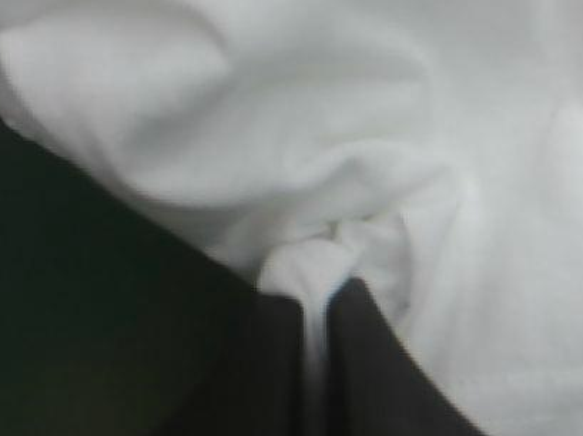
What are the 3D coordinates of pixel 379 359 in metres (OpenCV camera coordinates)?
(0.011, 0.018, 0.091)

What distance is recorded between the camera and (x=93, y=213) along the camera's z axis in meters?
0.177

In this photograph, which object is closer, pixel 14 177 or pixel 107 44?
pixel 107 44

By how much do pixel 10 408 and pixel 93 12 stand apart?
0.105 m

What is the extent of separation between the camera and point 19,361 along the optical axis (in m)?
0.184

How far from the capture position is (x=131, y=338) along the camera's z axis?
0.178 m

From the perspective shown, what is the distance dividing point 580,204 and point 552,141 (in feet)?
0.049

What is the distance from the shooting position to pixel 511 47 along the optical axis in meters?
0.152

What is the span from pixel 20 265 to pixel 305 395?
10.2cm

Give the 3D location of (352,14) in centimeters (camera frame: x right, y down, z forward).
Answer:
(1.2, -4.1, 14.0)

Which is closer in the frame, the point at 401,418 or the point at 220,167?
the point at 401,418

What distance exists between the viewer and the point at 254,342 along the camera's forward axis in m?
0.095

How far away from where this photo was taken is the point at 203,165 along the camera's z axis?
0.133m

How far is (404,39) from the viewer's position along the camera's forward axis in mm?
146

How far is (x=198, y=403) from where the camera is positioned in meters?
0.082

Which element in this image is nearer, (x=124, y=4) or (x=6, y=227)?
(x=124, y=4)

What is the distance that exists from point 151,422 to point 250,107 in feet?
0.283
